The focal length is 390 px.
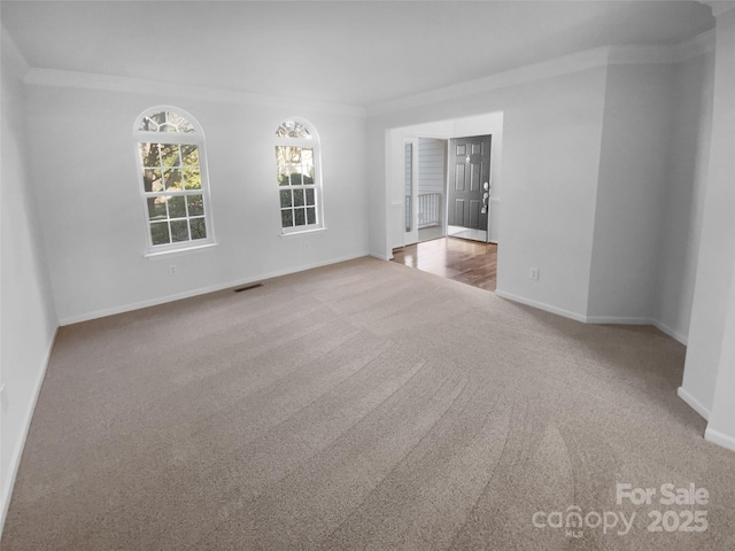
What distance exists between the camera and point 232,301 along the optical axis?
4594 mm

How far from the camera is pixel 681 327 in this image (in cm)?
333

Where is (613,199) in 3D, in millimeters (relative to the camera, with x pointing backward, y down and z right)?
(-3523, -682, 2198)

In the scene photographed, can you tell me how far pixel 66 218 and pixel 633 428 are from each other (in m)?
4.96

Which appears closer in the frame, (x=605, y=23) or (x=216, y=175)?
(x=605, y=23)

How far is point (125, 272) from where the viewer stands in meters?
4.30

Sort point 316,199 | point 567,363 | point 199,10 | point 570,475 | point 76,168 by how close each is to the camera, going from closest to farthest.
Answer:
point 570,475 < point 199,10 < point 567,363 < point 76,168 < point 316,199

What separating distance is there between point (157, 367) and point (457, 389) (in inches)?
90.7

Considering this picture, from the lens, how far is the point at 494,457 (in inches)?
81.3

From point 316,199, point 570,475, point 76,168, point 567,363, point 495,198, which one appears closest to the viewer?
point 570,475

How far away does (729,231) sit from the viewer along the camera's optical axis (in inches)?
82.3

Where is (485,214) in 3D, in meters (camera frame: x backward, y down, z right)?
(-7.38, -1.15, 2.20)

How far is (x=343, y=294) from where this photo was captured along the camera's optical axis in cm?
477

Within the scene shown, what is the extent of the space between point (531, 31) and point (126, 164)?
13.0 ft

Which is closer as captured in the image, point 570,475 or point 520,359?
point 570,475

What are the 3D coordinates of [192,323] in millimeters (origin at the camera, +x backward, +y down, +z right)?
(-3996, 482, -1773)

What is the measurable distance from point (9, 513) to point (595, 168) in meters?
4.51

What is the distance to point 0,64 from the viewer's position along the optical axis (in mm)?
2758

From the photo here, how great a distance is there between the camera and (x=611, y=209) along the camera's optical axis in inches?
140

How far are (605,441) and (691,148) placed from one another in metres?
2.51

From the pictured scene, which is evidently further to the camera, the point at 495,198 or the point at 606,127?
the point at 495,198

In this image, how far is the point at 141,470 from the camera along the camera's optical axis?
204 cm

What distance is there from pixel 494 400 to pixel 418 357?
74cm
